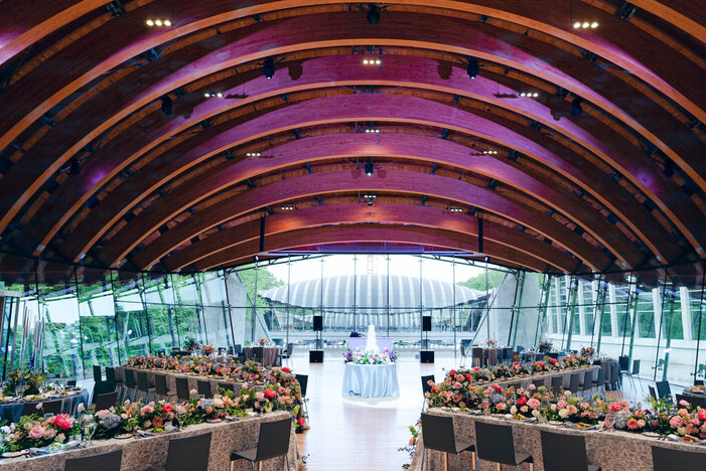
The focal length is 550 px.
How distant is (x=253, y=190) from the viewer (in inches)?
722

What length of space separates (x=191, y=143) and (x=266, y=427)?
943cm

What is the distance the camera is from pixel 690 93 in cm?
895

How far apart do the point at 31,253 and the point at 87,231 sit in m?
1.82

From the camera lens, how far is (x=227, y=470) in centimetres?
685

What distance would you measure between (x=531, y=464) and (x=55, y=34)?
32.0ft

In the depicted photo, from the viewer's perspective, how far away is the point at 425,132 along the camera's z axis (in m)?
15.2

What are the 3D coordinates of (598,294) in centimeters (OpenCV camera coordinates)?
(939, 226, 2061)

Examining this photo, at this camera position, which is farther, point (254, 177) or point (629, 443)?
point (254, 177)

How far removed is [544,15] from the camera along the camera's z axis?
27.3 feet

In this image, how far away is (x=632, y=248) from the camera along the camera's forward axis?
57.1 feet

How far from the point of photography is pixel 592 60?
9.96m

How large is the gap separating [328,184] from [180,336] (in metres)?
10.4

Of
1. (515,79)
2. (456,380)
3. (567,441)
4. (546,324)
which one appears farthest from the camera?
(546,324)

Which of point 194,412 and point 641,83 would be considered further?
point 641,83

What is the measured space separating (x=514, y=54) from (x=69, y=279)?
14026mm

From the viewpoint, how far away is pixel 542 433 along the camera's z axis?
5.89 metres

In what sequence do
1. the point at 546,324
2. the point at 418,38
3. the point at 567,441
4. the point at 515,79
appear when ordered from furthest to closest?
the point at 546,324, the point at 515,79, the point at 418,38, the point at 567,441

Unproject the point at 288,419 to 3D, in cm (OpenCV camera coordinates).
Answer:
(-81, 236, 704)

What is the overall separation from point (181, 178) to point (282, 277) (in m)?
12.0

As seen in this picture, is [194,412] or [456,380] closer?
[194,412]

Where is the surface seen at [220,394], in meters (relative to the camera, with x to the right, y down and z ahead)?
(-1.92, 2.32, 8.09)

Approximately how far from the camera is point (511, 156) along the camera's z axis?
51.1 ft
